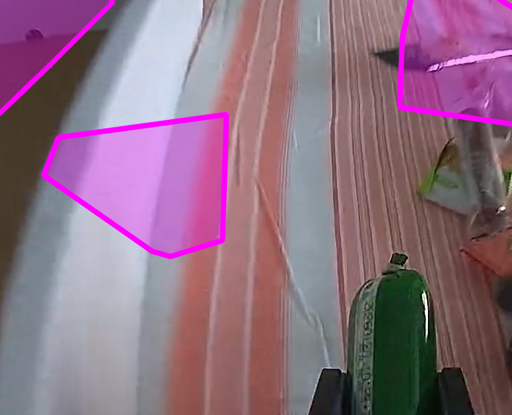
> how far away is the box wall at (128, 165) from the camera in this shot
around 21 cm
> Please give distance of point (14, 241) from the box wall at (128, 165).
around 9 cm
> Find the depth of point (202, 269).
around 24 cm
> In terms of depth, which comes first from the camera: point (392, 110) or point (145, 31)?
point (145, 31)
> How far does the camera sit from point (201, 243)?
around 25 cm
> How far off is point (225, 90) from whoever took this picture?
around 34 cm
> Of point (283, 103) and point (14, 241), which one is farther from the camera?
point (283, 103)
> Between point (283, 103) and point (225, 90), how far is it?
around 4 cm
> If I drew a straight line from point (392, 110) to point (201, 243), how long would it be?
around 17 cm
